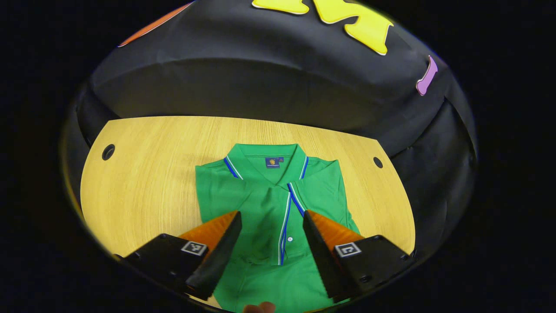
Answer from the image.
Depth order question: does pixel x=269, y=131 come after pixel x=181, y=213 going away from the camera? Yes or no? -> yes
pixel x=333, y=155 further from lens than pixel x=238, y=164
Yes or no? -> yes
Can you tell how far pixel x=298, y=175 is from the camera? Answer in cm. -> 25.3
